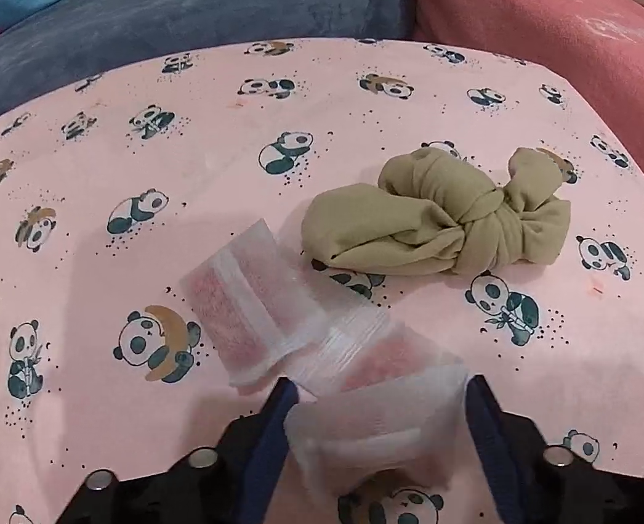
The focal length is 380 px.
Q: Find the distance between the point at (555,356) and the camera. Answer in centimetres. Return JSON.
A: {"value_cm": 12.7}
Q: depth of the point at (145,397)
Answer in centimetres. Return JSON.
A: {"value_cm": 11.9}
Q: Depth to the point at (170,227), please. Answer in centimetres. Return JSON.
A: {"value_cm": 15.8}
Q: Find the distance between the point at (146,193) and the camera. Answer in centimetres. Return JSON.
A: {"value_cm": 17.0}
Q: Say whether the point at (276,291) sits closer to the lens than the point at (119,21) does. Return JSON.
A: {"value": true}
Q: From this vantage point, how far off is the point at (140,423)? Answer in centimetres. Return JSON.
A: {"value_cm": 11.4}
